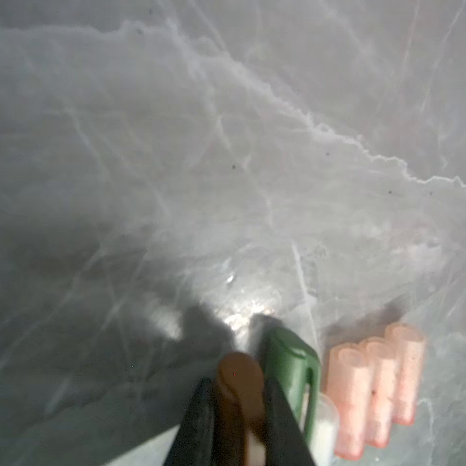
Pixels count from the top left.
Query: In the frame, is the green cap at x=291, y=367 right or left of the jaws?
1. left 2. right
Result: 2
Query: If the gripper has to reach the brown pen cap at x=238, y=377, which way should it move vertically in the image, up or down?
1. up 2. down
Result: 1
